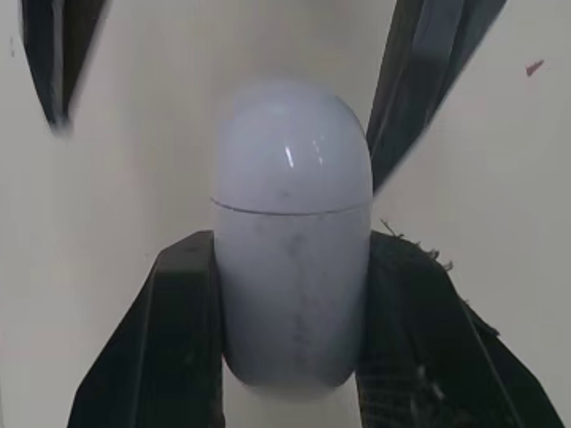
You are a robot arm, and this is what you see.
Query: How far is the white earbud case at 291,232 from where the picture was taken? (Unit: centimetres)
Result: Around 7.4 centimetres.
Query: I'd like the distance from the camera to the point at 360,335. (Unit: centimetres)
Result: Around 8.1 centimetres.
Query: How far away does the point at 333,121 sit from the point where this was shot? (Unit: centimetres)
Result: Around 7.7 centimetres.
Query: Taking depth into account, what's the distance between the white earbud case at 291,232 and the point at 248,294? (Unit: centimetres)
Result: Around 1.0 centimetres.
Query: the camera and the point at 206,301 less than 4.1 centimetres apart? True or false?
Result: False.
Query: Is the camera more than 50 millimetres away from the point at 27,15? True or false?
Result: True.
